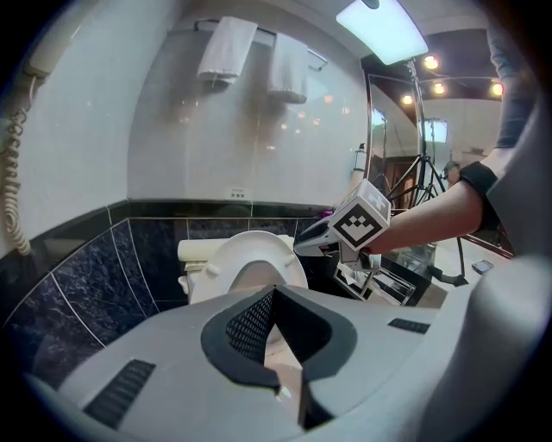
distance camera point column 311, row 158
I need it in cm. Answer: 54.7 cm.
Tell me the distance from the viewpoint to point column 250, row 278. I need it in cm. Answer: 33.8 cm.
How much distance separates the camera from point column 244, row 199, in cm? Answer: 48.2 cm.
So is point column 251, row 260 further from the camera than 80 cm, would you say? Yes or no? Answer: No.
